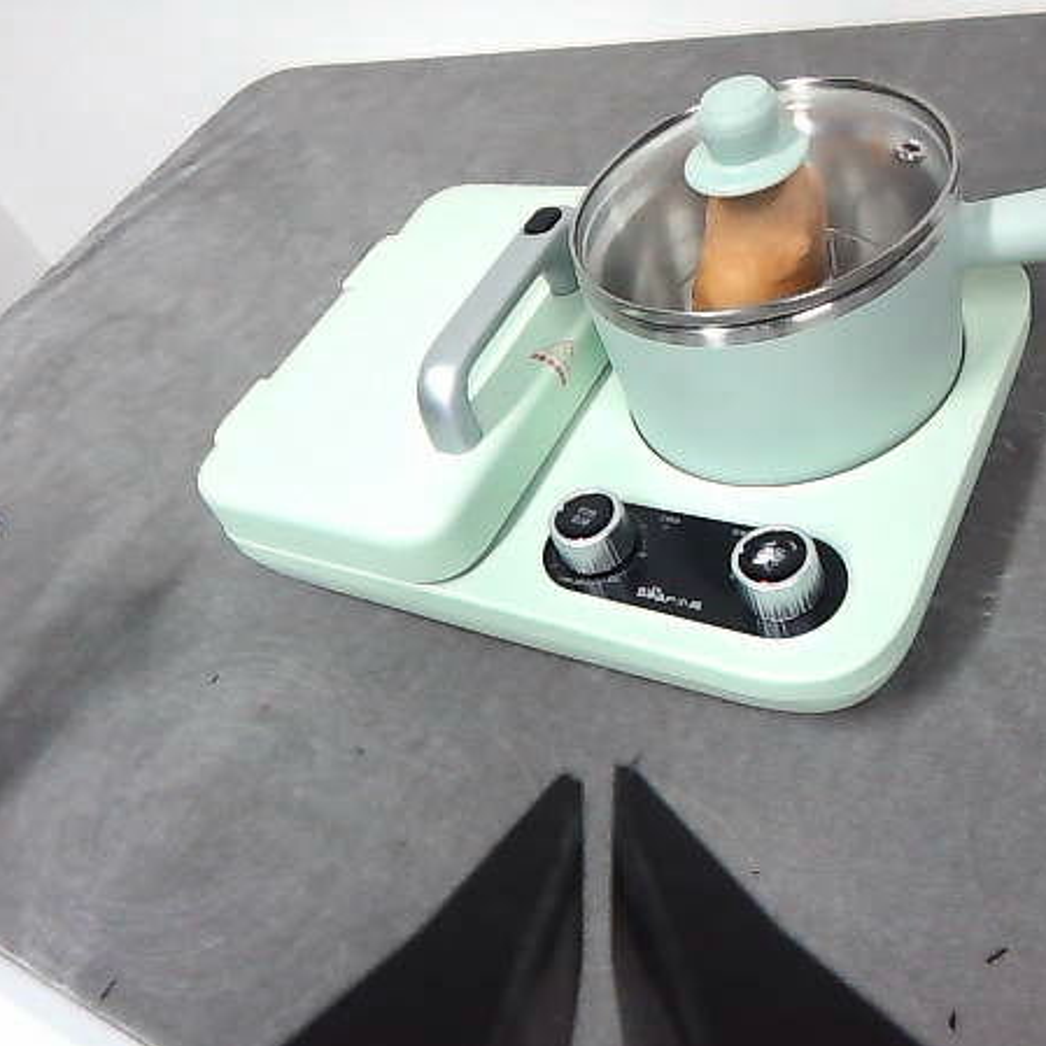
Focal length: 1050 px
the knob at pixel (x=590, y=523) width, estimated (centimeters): 3
